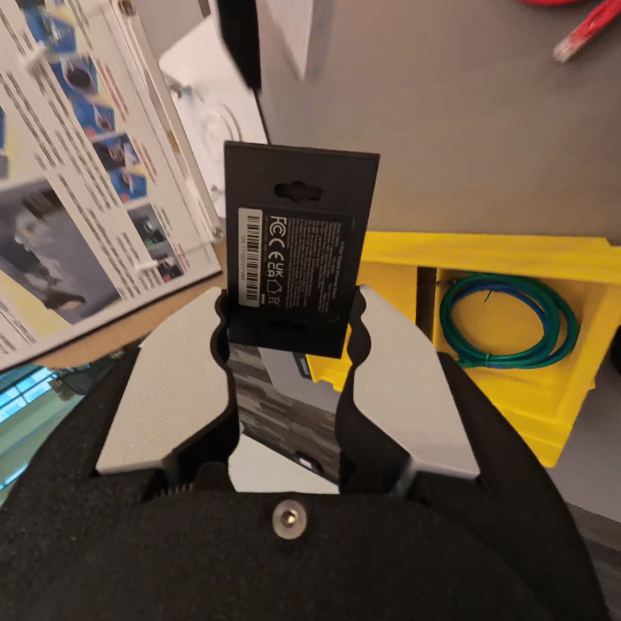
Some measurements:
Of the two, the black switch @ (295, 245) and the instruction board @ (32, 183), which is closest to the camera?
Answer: The black switch
